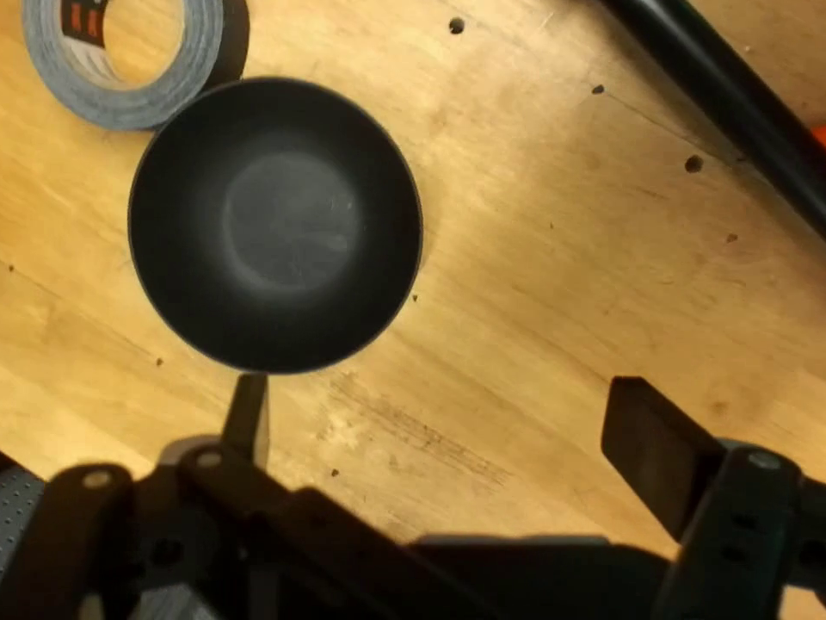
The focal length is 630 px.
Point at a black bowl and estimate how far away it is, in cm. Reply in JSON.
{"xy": [275, 223], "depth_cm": 41.6}
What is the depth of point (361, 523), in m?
0.091
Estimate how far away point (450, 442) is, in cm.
43.5
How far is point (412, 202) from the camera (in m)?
0.349
